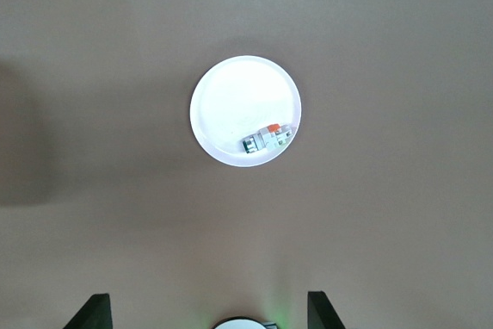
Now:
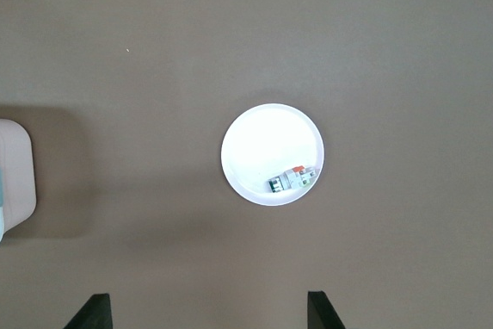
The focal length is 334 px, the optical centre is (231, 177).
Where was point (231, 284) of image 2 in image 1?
[205, 243]
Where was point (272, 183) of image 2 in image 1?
[246, 143]
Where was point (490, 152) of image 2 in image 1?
[469, 106]
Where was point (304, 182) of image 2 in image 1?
[279, 142]
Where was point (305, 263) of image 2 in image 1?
[280, 220]
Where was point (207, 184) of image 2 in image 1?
[176, 145]
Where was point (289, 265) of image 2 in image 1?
[263, 223]
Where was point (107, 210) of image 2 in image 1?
[67, 176]
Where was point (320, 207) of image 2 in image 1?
[295, 166]
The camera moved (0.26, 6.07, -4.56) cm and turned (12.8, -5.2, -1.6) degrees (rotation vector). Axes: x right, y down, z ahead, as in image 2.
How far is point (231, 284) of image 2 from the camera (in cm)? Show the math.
In image 1: (205, 243)
Lens distortion: small
With the camera's turn undone = (205, 243) rotated by (-12.8, 5.2, 1.6) degrees = (232, 325)
Disparity in y = 325 - 284 = 41 px
Pixels from centre = 325 - 177 = 148 px
Depth = (focal length * move down - pixels from centre * move ahead) / disparity = (334 * 6.07 - 148 * (-4.56)) / 41 = (2027.38 - (-674.88)) / 41 = 2702.26 / 41 = 65.9 cm
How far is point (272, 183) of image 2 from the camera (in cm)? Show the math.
In image 1: (246, 143)
Lens distortion: small
With the camera's turn undone = (246, 143) rotated by (-12.8, 5.2, 1.6) degrees = (277, 219)
Disparity in y = 219 - 183 = 36 px
Pixels from centre = 219 - 177 = 42 px
Depth = (focal length * move down - pixels from centre * move ahead) / disparity = (334 * 6.07 - 42 * (-4.56)) / 36 = (2027.38 - (-191.52)) / 36 = 2218.9 / 36 = 61.6 cm
